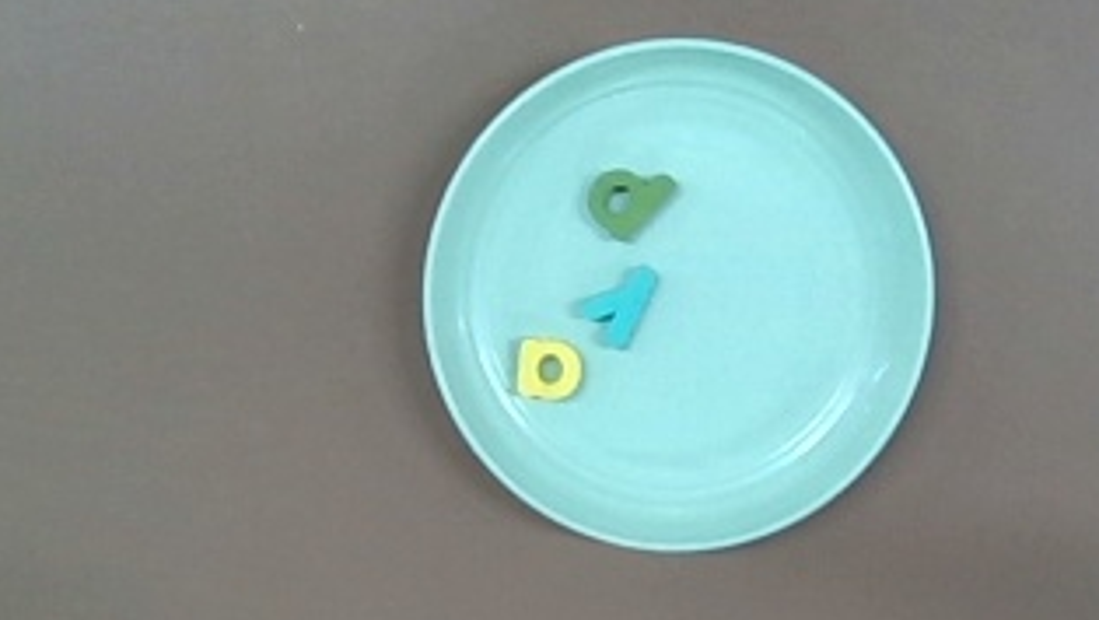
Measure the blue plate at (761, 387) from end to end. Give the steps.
True size ≈ 19.9 cm
Edges: (679, 40), (679, 548)
Size in the image = 548 - 40 = 508 px
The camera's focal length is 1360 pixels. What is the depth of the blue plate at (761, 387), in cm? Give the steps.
Depth = focal length · true size / size in the image = 1360 · 19.9 / 508 = 53.3 cm
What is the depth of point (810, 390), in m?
0.56
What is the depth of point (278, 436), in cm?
55.8
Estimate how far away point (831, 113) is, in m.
0.52
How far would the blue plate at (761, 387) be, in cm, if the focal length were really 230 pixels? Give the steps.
Depth = focal length · true size / size in the image = 230 · 19.9 / 508 = 9.0 cm
